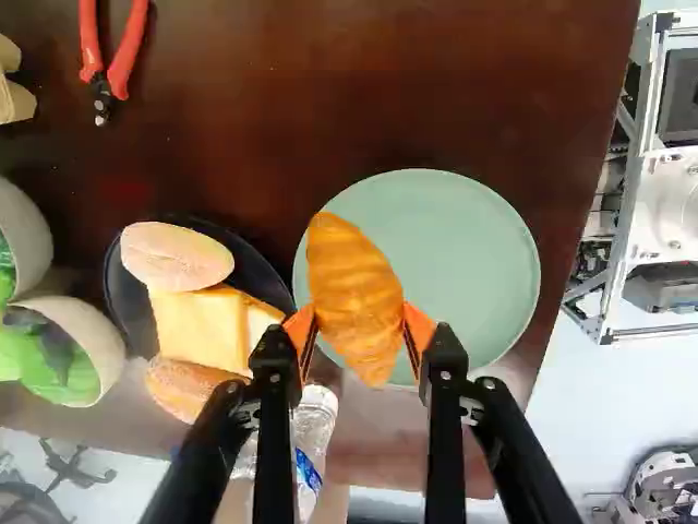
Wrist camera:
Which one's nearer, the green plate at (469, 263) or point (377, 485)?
Pretty sure it's the green plate at (469, 263).
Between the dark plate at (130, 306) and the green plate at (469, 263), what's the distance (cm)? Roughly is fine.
I'd say 42 cm.
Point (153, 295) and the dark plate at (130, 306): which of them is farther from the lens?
The dark plate at (130, 306), by depth.
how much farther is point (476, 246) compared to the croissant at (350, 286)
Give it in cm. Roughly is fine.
Something like 10 cm.
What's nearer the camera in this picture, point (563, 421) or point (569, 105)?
The nearer one is point (569, 105).
